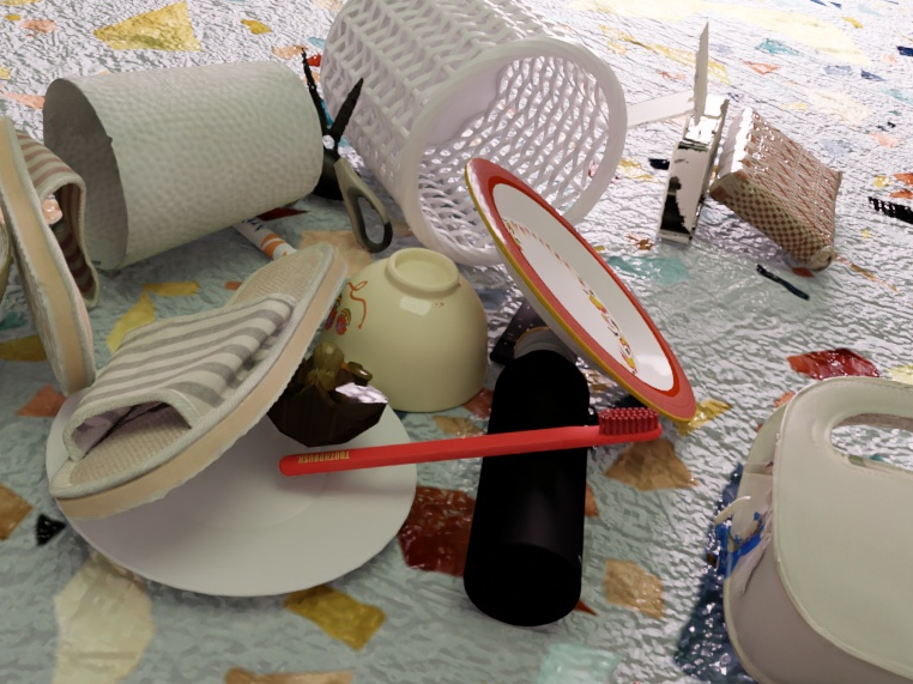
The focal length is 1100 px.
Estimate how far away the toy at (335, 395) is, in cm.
64.4
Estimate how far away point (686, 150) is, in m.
0.92
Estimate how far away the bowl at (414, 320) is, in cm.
73.4
